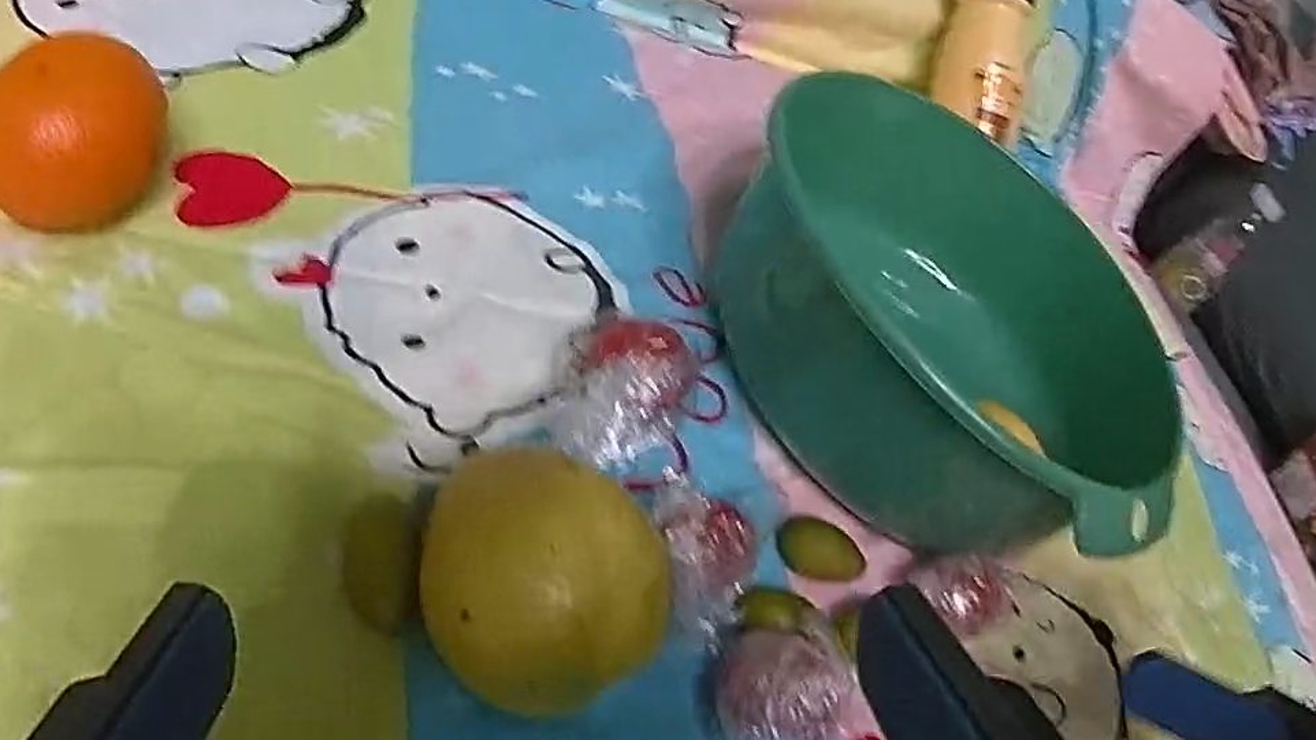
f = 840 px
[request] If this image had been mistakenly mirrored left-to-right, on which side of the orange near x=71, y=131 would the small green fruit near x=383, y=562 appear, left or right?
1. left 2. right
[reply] 1. left
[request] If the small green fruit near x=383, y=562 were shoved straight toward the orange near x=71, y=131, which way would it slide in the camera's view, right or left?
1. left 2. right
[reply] 1. left
